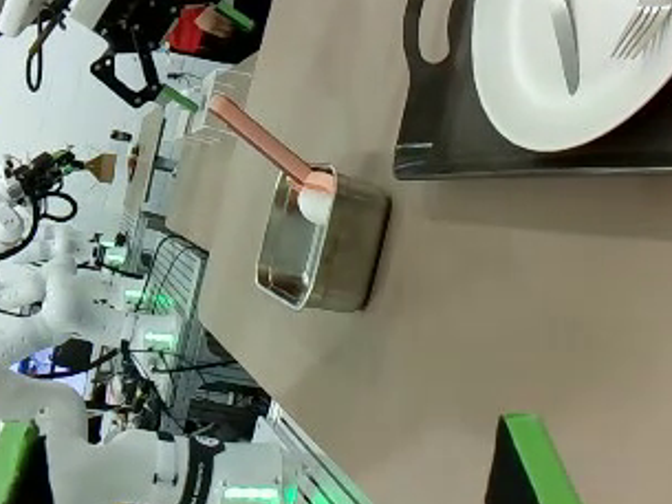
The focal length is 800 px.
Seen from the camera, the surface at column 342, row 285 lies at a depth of 66.0 centimeters.
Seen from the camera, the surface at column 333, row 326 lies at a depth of 73.6 centimeters.
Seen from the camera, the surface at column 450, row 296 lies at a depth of 55.2 centimeters.
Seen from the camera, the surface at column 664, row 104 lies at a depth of 38.4 centimeters.
